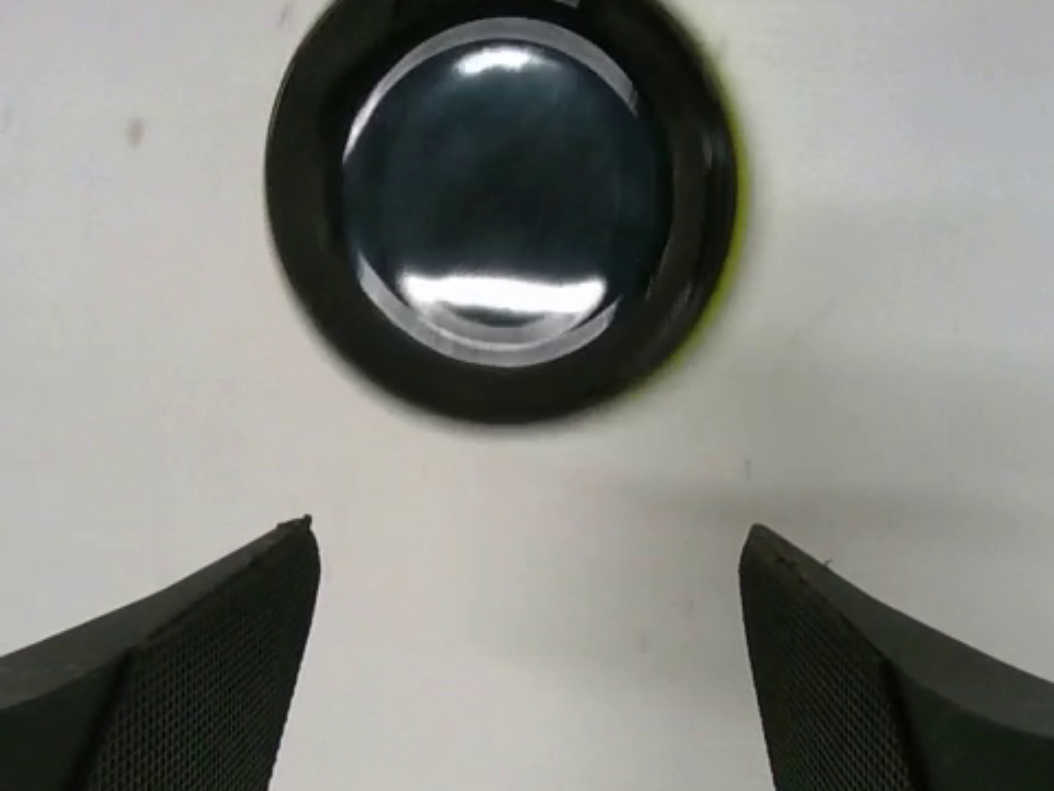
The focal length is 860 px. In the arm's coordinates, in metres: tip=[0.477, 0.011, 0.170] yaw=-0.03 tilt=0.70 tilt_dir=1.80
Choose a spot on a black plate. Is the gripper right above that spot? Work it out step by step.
Black plate: pixel (501, 174)
Spot straight below the gripper: (643, 399)
Gap right in the picture ≈ -0.044 m
Gap up in the picture ≈ 0.074 m
Picture right, in the arm's axes = (cos(yaw), sin(yaw)) = (cos(-0.03), sin(-0.03)) = (1.000, -0.030)
Picture up, in the arm's axes = (-sin(yaw), cos(yaw)) = (0.030, 1.000)
Move = gap right × picture right + gap up × picture up = -0.044 × (1.000, -0.030) + 0.074 × (0.030, 1.000) = (-0.042, 0.075) m
Goal = tip + move = (0.477, 0.011) + (-0.042, 0.075) = (0.435, 0.086) m
Length of the move = √((-0.042)² + 0.075²) = 0.086 m
Lined up (within 0.02 m)? 0.086 ≥ 0.02, so no
